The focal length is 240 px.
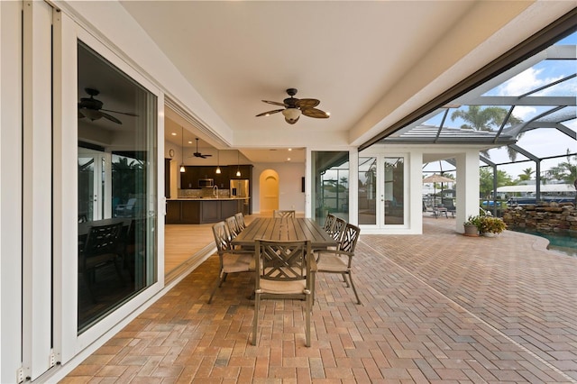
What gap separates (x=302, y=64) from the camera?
280 centimetres

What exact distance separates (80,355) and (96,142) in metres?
1.52

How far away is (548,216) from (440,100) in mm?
8608

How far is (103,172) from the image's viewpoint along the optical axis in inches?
76.4

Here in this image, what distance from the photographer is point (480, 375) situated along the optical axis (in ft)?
4.99

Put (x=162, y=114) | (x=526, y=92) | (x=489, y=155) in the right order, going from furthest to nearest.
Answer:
1. (x=489, y=155)
2. (x=526, y=92)
3. (x=162, y=114)

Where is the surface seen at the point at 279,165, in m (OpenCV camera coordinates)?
(-0.43, -1.34, 11.99)

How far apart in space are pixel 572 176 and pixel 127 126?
36.1 ft

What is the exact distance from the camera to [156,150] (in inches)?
102

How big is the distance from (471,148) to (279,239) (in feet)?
22.3

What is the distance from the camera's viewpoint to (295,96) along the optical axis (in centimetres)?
369

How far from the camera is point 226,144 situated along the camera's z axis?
560 centimetres

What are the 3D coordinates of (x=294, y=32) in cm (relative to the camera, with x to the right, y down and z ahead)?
(6, -149, 223)

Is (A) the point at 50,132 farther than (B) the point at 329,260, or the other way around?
(B) the point at 329,260

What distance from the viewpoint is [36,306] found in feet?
4.60

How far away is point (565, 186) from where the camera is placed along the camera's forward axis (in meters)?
7.45

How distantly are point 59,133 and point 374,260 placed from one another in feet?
13.6

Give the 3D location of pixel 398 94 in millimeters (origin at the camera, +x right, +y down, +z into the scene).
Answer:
(1488, -1328, 3230)

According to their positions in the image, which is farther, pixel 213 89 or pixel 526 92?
pixel 526 92

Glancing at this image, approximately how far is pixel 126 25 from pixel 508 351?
13.0 feet

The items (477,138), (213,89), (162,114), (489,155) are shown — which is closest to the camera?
(162,114)

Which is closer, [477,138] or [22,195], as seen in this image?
[22,195]

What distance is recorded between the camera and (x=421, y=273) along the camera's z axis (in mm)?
3428
